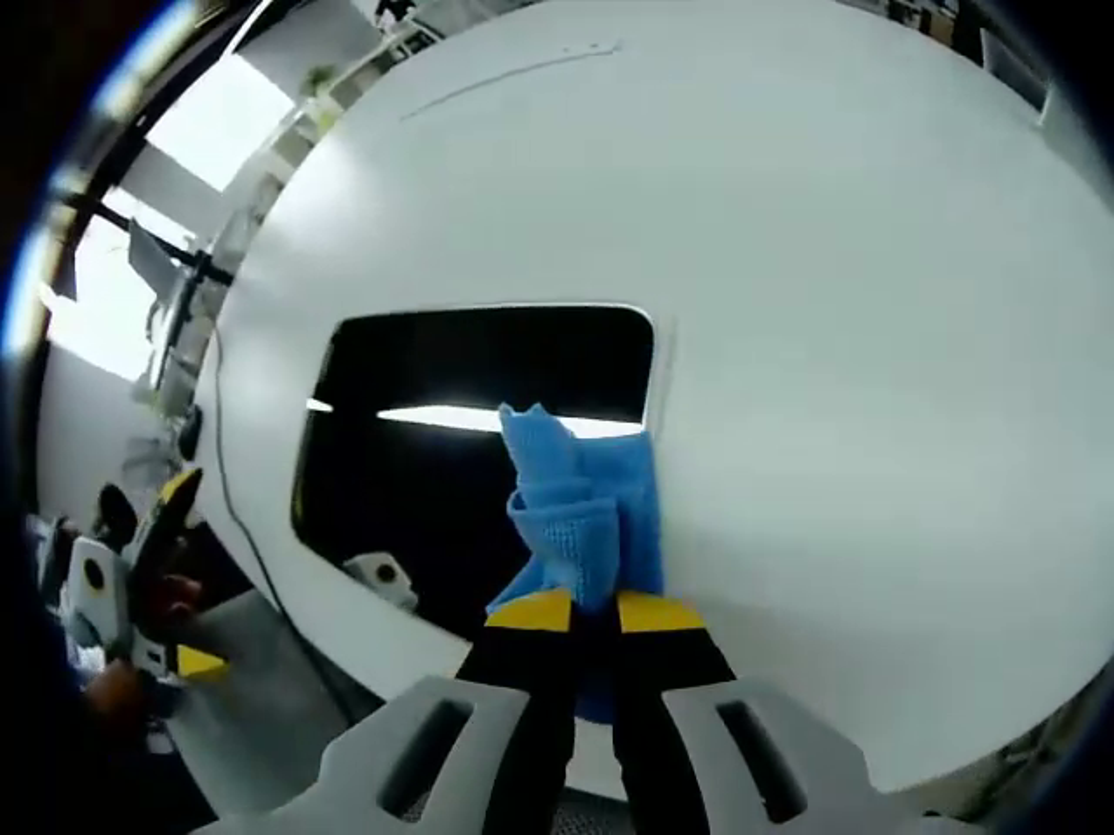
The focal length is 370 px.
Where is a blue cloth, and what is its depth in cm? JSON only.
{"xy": [582, 508], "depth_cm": 9.7}
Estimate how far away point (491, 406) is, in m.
0.164
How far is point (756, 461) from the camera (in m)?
0.128
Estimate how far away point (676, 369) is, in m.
0.145
